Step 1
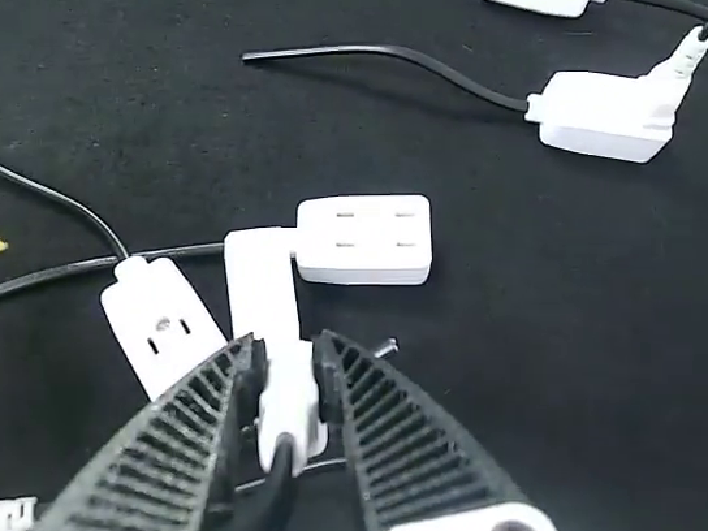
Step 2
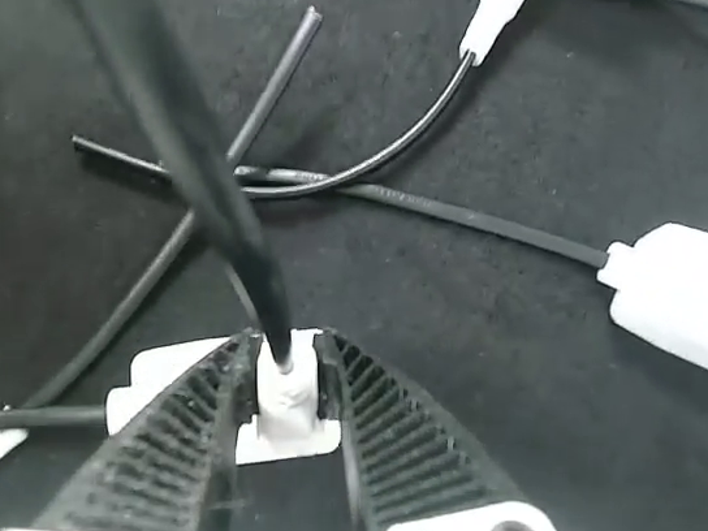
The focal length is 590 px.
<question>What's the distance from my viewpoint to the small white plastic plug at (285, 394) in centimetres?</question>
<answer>Its depth is about 12 centimetres.</answer>
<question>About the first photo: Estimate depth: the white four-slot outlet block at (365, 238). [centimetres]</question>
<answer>The white four-slot outlet block at (365, 238) sits about 21 centimetres away.</answer>
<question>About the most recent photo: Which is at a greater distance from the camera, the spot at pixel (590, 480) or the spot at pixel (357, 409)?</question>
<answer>The spot at pixel (590, 480).</answer>
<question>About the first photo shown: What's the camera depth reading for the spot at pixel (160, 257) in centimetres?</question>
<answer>It's 22 centimetres away.</answer>
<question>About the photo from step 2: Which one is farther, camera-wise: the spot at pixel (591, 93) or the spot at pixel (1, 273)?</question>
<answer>My answer is the spot at pixel (591, 93).</answer>
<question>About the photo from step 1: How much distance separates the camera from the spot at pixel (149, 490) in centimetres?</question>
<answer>It's roughly 9 centimetres from the lens.</answer>
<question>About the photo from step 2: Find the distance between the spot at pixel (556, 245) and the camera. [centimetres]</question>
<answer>I'd say 17 centimetres.</answer>
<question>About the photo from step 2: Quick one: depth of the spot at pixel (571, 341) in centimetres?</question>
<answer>I'd say 17 centimetres.</answer>
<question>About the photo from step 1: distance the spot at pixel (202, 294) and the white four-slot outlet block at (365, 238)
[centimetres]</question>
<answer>It's about 6 centimetres.</answer>
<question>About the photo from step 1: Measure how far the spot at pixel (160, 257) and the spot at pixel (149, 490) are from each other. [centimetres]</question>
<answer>roughly 15 centimetres</answer>
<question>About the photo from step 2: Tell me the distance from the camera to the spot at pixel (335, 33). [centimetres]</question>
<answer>Its depth is about 18 centimetres.</answer>
